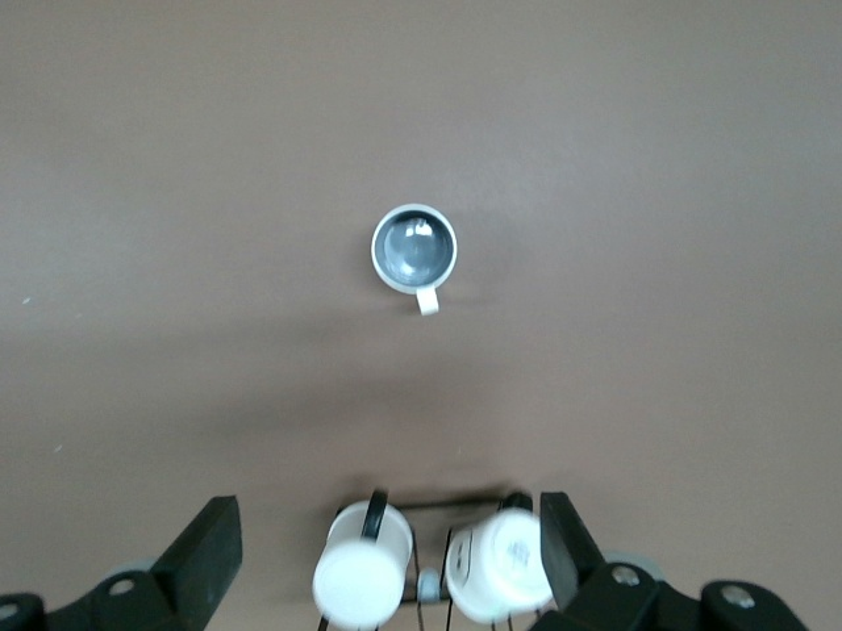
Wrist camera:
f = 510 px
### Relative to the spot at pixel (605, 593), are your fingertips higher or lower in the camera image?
Higher.

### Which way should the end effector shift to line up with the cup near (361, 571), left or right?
Left.

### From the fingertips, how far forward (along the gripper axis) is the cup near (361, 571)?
11.7 in.

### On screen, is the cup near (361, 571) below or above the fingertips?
Below.

